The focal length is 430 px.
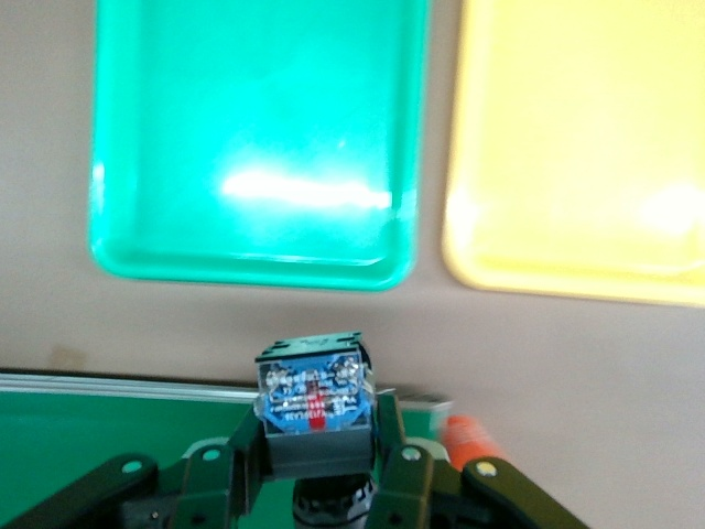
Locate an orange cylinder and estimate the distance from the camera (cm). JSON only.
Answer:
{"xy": [473, 442], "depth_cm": 32.7}

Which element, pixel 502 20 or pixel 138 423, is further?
pixel 502 20

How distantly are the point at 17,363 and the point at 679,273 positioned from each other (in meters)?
0.575

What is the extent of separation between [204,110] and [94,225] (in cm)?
12.6

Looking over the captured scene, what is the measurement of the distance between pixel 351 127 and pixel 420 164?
2.57 inches

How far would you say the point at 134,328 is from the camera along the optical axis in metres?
0.355

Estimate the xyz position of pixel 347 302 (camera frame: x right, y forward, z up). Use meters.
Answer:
(-0.007, 0.363, -0.031)

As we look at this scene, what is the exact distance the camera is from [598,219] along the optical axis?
37.2 cm

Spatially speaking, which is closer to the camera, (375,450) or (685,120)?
(375,450)

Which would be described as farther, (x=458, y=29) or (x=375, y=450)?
(x=458, y=29)

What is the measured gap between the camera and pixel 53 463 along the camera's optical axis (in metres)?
0.286

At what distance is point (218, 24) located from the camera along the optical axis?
34.8 cm

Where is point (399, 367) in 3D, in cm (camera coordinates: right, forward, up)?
(3.8, 36.7, -8.7)

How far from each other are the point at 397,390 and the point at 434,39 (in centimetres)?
30.0

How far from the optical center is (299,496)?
13.7 centimetres

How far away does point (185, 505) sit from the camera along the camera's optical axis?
90mm

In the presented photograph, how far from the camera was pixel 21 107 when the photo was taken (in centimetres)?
34.2

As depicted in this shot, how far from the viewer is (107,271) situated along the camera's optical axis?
35.1cm
